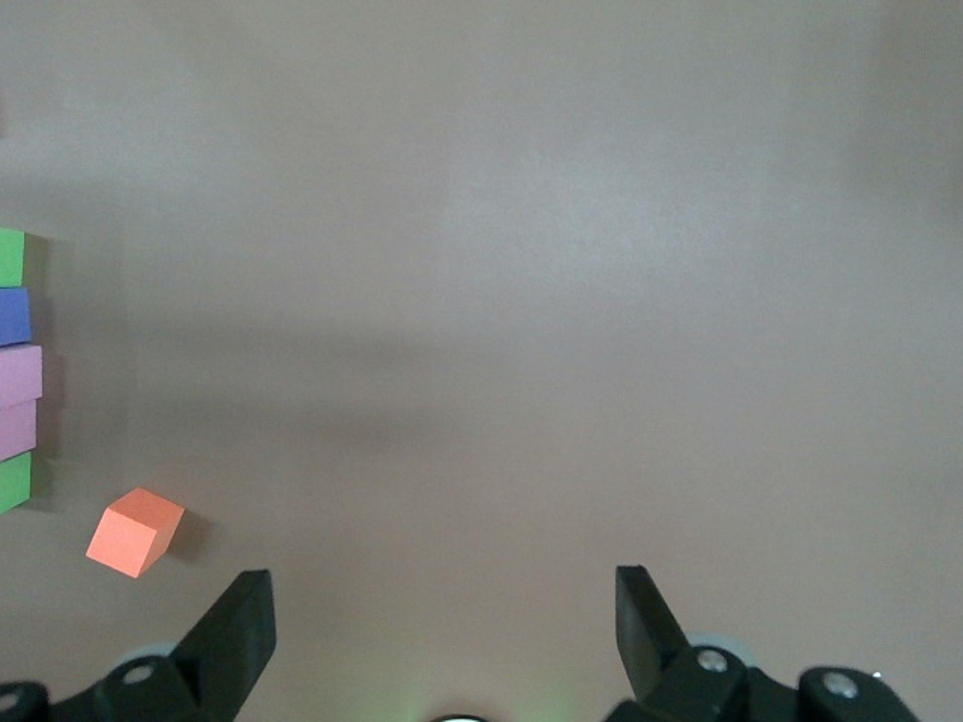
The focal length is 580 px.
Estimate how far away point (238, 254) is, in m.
0.63
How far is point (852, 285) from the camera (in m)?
0.62
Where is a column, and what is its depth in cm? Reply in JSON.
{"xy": [18, 400], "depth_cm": 63.3}
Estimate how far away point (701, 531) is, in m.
0.68
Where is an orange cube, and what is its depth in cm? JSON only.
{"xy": [137, 533], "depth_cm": 62.9}
